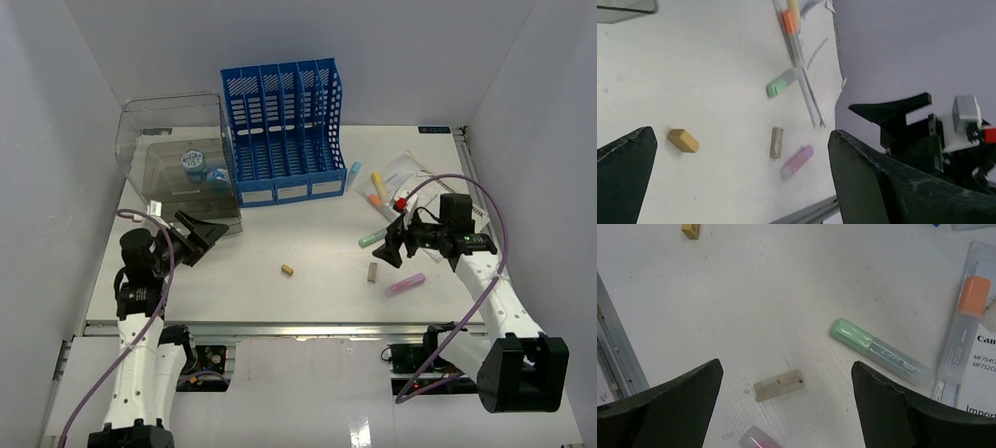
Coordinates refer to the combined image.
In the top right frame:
Lateral shift needed to align the end effector with the yellow eraser seen at (684, 140)? Answer: 7.1 cm left
